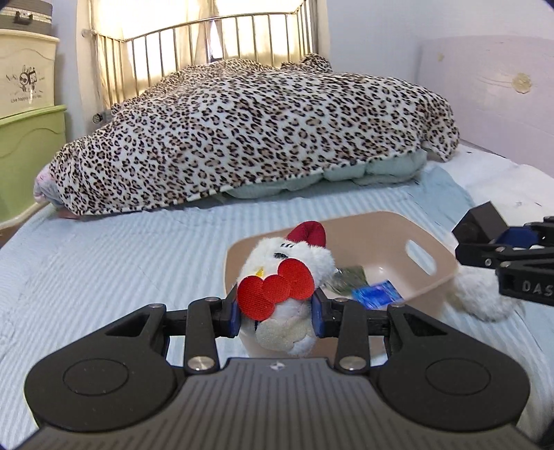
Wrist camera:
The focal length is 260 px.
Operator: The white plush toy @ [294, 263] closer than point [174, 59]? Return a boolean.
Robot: True
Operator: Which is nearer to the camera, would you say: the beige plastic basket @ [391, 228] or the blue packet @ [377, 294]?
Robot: blue packet
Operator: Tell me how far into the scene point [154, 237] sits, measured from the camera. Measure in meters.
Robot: 0.609
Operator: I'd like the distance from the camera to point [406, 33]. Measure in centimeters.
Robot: 104.2
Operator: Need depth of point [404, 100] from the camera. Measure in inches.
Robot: 25.6
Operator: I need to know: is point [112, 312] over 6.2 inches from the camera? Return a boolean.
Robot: True
